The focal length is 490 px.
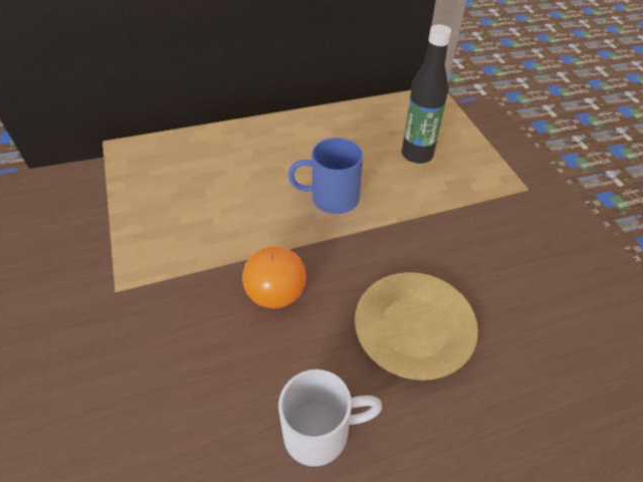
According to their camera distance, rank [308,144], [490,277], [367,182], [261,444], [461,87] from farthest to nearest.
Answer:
[461,87] > [308,144] > [367,182] > [490,277] > [261,444]

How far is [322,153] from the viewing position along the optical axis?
776 mm

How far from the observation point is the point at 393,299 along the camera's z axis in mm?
674

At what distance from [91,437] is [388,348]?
0.351 metres

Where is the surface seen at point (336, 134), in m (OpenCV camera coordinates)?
(0.028, -0.200, 0.919)

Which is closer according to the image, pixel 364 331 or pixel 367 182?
pixel 364 331

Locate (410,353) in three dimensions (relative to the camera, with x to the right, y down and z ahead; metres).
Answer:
(0.114, 0.145, 0.623)

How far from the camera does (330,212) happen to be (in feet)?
2.575

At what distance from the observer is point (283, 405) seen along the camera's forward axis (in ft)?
1.704

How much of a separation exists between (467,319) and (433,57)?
392mm

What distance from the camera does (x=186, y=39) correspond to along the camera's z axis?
110.0cm

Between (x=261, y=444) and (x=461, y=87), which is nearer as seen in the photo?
(x=261, y=444)

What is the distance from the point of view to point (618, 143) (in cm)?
214.9

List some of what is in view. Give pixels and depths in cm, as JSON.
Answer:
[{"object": "plate", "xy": [416, 325], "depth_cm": 65.0}, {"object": "bottle", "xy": [427, 100], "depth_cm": 76.9}, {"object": "mug", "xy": [319, 415], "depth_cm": 57.4}]

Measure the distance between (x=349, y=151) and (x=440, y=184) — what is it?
176 millimetres

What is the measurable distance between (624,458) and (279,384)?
16.15 inches

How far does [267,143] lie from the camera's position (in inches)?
35.43

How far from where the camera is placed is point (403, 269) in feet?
2.347
